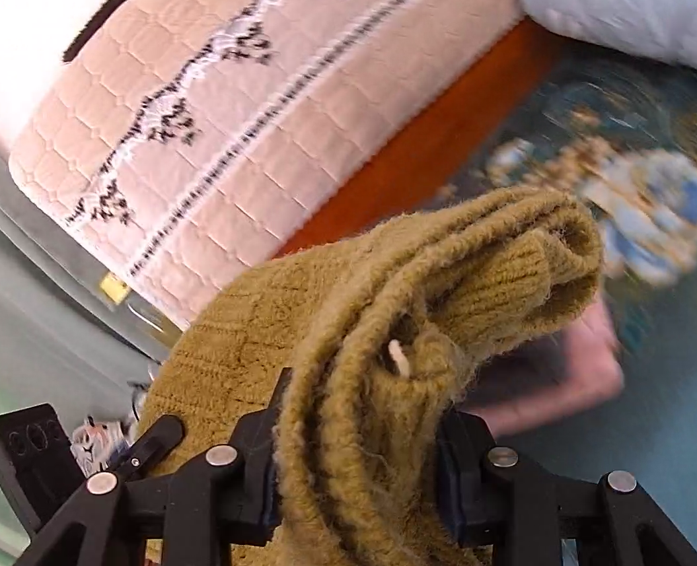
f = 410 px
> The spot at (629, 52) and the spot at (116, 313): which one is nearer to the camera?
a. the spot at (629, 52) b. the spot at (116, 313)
a.
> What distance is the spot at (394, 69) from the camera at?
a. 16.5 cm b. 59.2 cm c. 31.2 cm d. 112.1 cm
b.
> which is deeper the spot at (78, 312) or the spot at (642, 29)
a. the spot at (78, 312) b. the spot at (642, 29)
a.
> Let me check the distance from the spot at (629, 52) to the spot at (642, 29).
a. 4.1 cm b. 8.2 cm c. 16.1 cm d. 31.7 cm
b.
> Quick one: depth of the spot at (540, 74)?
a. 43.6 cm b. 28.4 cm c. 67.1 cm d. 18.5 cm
c.
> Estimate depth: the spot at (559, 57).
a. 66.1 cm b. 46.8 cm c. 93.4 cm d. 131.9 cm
a.
